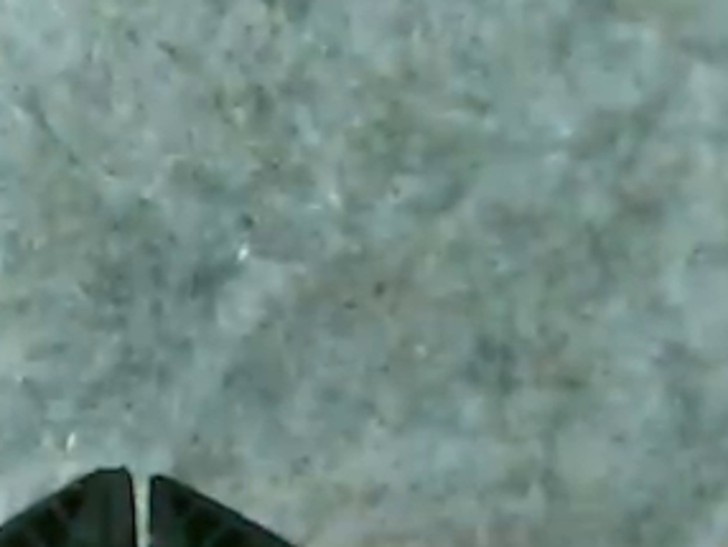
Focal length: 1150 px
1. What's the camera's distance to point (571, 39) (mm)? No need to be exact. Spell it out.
One hundred twenty-six millimetres
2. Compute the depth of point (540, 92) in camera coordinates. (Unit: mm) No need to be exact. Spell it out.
One hundred twenty-six millimetres
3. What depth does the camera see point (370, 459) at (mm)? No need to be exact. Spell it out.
One hundred thirty-one millimetres
